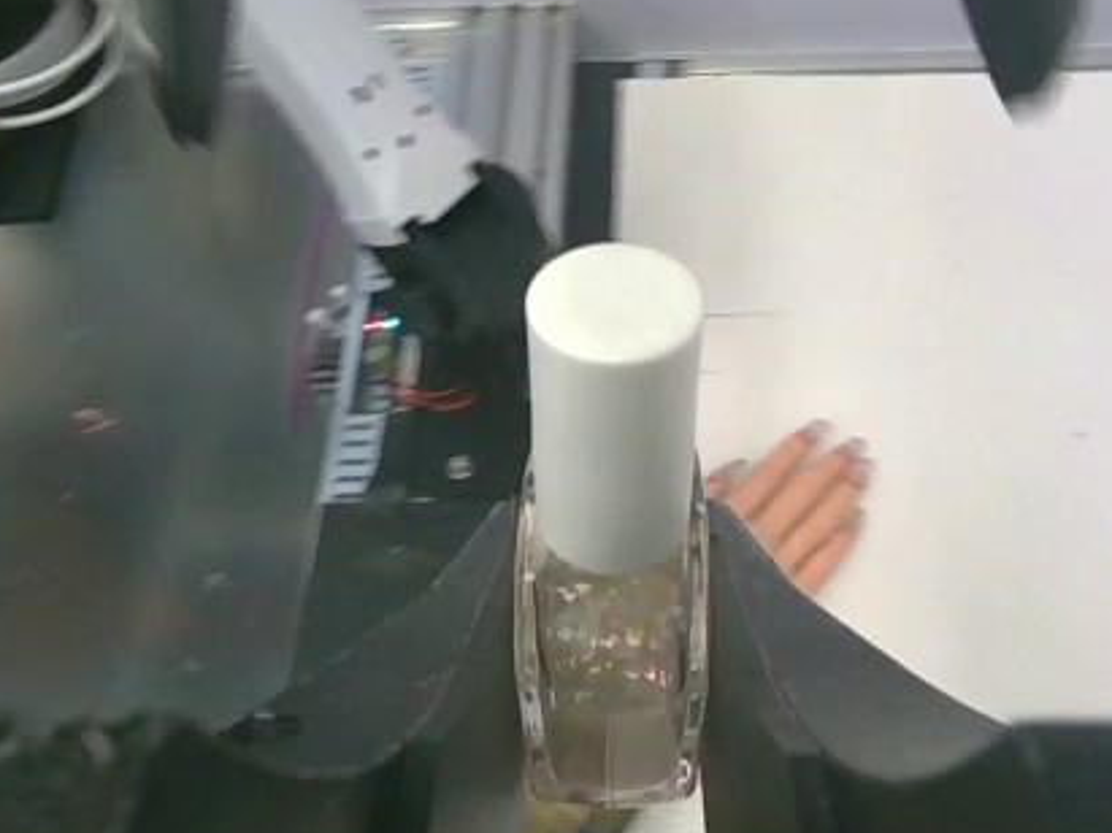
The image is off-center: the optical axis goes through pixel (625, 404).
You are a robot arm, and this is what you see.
where is the white knob relative to the camera? answer as x, y, z in centimetres, using x right, y up, z forward.
[-0.1, 0.8, 9.5]
From the gripper camera's point of view, where exactly is the small glitter nail polish bottle? Please answer with x, y, z in centimetres using the axes x right, y up, z forward.
[-0.1, -1.0, 10.3]
